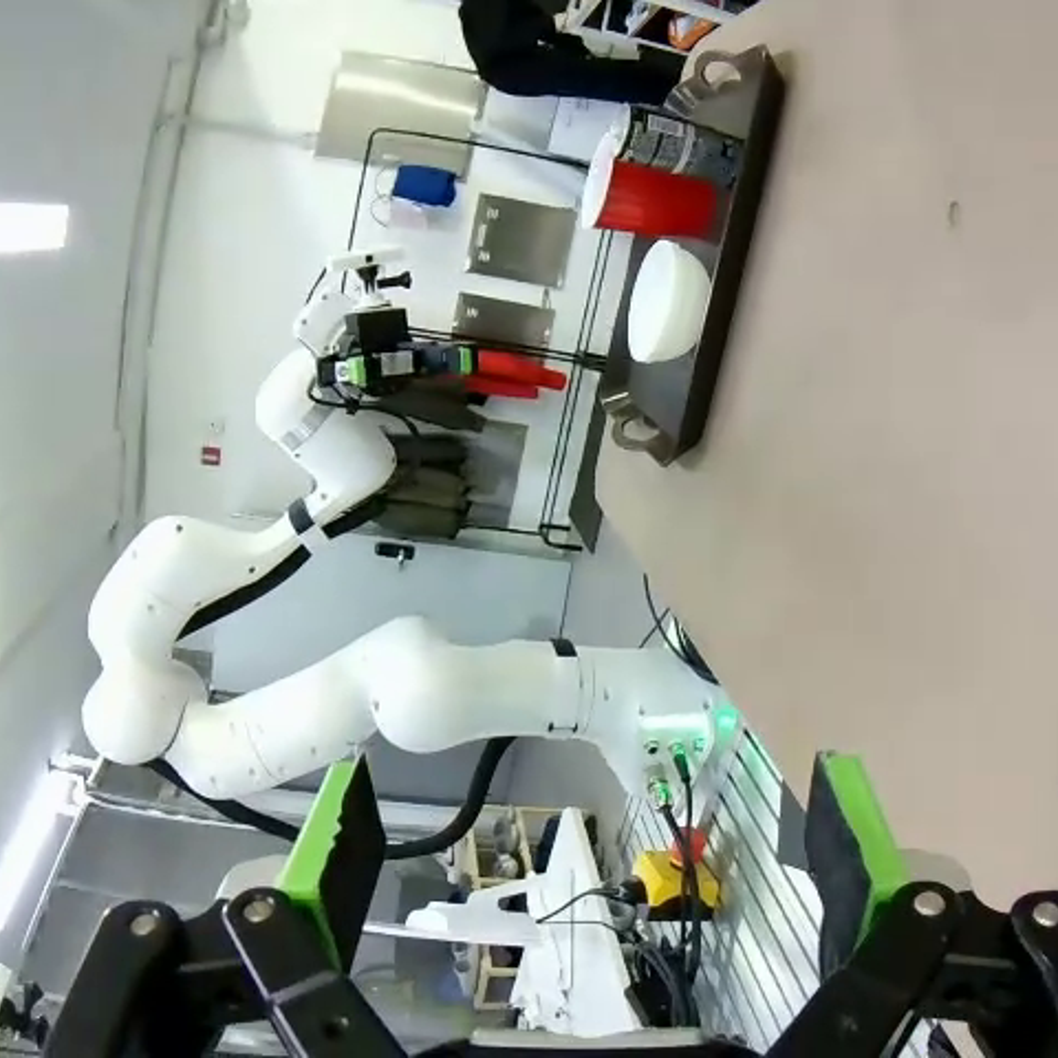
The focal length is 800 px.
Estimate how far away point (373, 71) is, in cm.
309.5
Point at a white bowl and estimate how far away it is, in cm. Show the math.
Position in the image: (671, 285)
Endpoints: (655, 363), (681, 247)
Span in the image = sqrt((681 - 655)^2 + (363 - 247)^2) = 119 px
Physical span: about 10.4 cm
Depth = focal length * physical span / span in the image = 800 * 10.4 / 119 = 69.9 cm
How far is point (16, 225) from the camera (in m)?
2.29
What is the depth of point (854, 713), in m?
0.42
